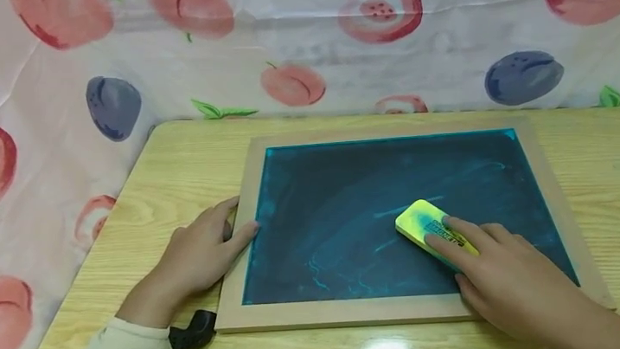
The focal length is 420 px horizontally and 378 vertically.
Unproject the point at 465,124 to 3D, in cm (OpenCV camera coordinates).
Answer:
(22.5, -7.9, 57.7)

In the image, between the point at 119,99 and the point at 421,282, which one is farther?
the point at 119,99

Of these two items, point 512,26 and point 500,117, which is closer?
point 512,26

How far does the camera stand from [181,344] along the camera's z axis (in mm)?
426

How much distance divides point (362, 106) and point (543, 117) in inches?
10.24

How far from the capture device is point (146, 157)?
655 mm

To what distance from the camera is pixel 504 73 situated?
21.17 inches

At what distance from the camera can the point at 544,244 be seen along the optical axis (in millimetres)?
433

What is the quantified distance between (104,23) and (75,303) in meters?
0.38

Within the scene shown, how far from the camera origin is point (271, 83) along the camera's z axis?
1.946 ft

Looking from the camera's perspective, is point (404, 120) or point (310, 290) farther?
point (404, 120)

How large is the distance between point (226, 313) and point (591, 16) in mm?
546

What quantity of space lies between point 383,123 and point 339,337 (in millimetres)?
335

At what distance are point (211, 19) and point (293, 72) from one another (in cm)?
12.5

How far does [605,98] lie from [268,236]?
511 millimetres

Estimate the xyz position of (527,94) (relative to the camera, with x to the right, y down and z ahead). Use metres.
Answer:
(0.307, -0.125, 0.557)

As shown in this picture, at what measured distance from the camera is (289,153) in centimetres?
59.2

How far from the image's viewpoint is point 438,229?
17.31 inches

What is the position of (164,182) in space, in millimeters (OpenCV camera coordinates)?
(-205, 11, 613)

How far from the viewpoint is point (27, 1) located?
0.48 meters

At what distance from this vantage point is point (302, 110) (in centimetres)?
64.1
